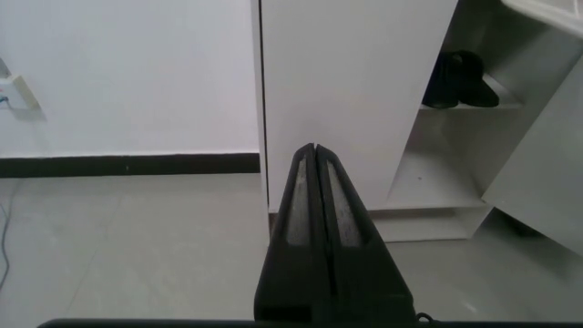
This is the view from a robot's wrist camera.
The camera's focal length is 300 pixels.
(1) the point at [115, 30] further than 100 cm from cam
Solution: no
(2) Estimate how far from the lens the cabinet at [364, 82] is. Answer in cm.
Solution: approximately 43.5 cm
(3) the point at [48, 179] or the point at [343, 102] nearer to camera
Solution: the point at [343, 102]
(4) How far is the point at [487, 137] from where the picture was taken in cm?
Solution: approximately 66.5 cm
